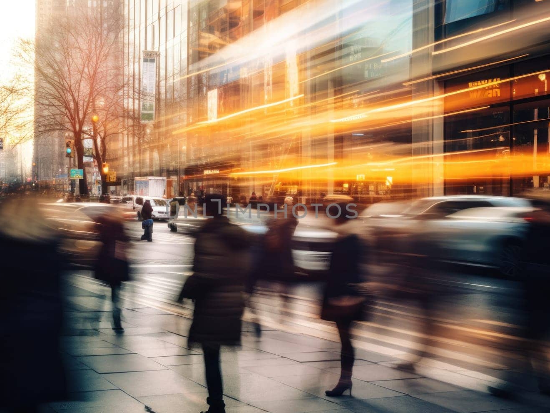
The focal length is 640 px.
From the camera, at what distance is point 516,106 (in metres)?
20.7

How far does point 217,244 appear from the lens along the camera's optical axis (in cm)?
488

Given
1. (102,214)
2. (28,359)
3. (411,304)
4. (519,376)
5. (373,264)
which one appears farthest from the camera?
(373,264)

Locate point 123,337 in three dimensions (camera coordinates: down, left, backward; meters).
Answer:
(1.63, 1.89, -7.89)

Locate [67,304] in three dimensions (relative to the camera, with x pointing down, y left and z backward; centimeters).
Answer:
(67, 143, -437)

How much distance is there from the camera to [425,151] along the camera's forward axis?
961 inches

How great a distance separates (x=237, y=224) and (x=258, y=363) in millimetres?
2214

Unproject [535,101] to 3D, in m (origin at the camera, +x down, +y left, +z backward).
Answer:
(-3.26, -8.13, -20.10)

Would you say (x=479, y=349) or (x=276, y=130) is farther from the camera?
(x=276, y=130)

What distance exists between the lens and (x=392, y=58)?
27.0 m

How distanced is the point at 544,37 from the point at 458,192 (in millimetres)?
5828

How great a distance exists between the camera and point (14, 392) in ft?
11.5

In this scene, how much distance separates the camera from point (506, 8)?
788 inches

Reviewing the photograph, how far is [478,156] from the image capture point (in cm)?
2213

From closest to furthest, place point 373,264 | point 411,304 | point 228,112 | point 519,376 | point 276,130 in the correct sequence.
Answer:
point 519,376, point 411,304, point 373,264, point 276,130, point 228,112

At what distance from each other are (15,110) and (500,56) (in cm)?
3183

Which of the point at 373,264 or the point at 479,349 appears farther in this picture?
the point at 373,264

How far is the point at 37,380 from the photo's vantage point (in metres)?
3.56

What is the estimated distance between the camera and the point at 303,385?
593cm

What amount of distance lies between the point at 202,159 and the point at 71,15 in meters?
21.3

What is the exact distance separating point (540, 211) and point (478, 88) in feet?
57.9

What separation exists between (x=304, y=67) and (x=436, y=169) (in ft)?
27.7
